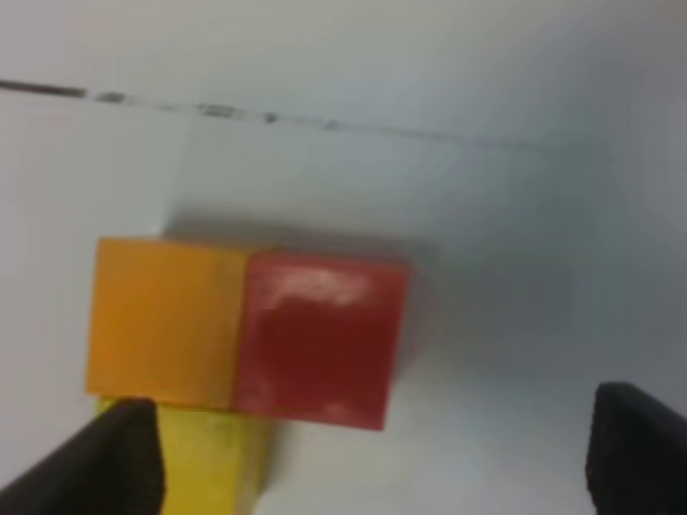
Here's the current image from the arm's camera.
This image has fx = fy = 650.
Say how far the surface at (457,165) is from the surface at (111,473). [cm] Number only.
12.7

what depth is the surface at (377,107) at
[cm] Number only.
19.2

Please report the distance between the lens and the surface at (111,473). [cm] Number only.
9.8

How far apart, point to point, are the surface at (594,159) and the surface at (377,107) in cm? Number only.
6.3

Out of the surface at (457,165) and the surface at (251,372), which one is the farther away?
surface at (457,165)

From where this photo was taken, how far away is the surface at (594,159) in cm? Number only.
18.4

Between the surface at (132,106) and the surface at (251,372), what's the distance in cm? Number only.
9.4

